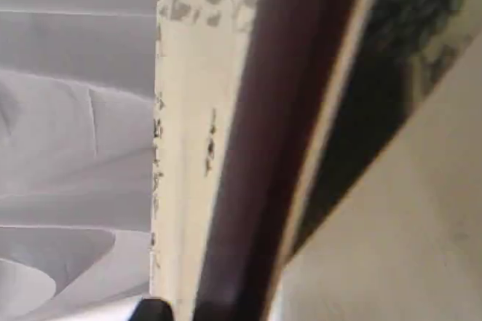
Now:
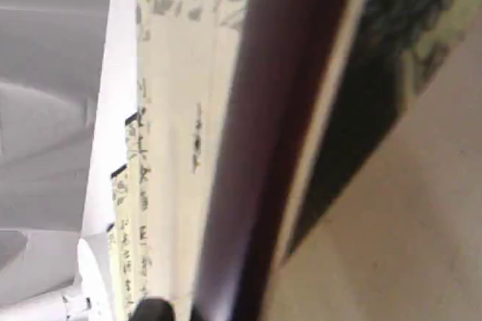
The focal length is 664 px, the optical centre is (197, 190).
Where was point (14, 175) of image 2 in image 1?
[106, 175]
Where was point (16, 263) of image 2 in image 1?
[105, 262]
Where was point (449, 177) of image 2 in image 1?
out of view
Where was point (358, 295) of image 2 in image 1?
out of view
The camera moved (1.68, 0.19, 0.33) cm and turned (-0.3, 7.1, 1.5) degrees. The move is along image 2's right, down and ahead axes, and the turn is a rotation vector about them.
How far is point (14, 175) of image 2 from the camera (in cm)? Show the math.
Same point in image 1: (106, 175)
Lens distortion: small
Without the rotation = (106, 175) rotated by (0.3, -7.1, -1.5) degrees = (20, 175)
Parallax in x = 20 - 14 = 6 px, too small to triangulate
Estimated depth ≈ 215.1 cm
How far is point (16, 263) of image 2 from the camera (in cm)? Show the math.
Same point in image 1: (105, 262)
Lens distortion: small
Without the rotation = (105, 262) rotated by (0.3, -7.1, -1.5) degrees = (21, 264)
Parallax in x = 21 - 16 = 5 px, too small to triangulate
Estimated depth ≈ 273.4 cm
